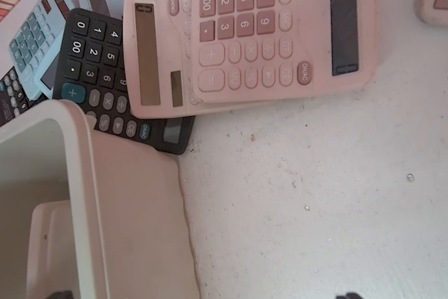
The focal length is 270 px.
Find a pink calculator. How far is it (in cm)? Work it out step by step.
Pixel: (284, 8)
Opposite edges: (189, 29), (375, 3)
Apparent span = sqrt((375 - 189)^2 + (29 - 3)^2) = 188 px
True span: about 15.0 cm
Distance from the camera = focal length * true span / apparent span = 270 * 15.0 / 188 = 21.5 cm
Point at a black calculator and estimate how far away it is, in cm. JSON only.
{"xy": [89, 83], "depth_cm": 28.5}
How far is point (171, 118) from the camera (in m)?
0.270
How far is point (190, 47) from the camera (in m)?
0.248
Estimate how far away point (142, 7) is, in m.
0.273
